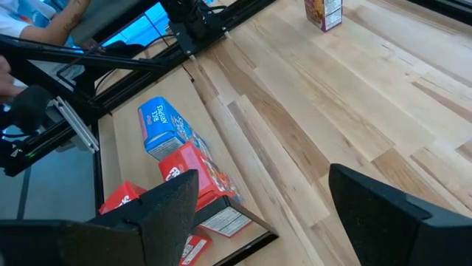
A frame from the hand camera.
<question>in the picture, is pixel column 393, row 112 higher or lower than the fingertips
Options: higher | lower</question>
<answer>higher</answer>
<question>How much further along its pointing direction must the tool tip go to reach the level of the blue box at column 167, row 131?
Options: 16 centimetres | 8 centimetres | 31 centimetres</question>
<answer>16 centimetres</answer>
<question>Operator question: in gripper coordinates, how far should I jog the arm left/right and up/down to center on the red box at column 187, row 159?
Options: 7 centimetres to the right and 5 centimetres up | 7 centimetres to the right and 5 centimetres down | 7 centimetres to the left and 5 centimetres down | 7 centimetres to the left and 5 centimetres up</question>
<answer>7 centimetres to the left and 5 centimetres down</answer>
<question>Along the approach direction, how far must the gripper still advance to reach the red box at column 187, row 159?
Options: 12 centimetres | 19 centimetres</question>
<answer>12 centimetres</answer>
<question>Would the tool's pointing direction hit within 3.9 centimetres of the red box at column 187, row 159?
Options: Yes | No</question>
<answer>No</answer>
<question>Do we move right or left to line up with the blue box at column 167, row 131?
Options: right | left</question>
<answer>left</answer>
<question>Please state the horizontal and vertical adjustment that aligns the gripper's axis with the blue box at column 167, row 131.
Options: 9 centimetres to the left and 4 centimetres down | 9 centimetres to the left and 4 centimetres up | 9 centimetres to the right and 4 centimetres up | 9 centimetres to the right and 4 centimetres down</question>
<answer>9 centimetres to the left and 4 centimetres down</answer>
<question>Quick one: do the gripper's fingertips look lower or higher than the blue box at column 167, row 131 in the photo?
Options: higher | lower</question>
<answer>lower</answer>
